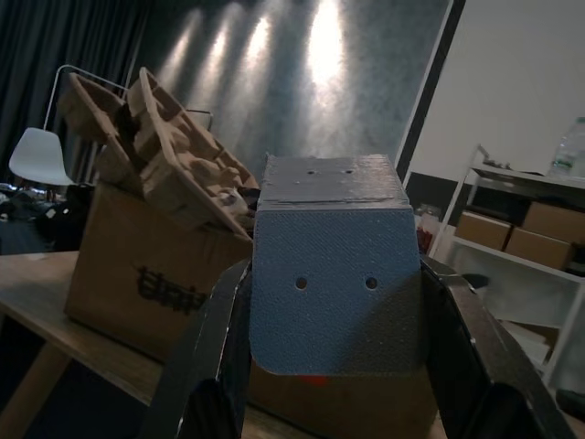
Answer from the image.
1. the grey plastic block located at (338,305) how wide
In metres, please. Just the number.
0.043
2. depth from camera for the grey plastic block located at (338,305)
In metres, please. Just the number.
0.095
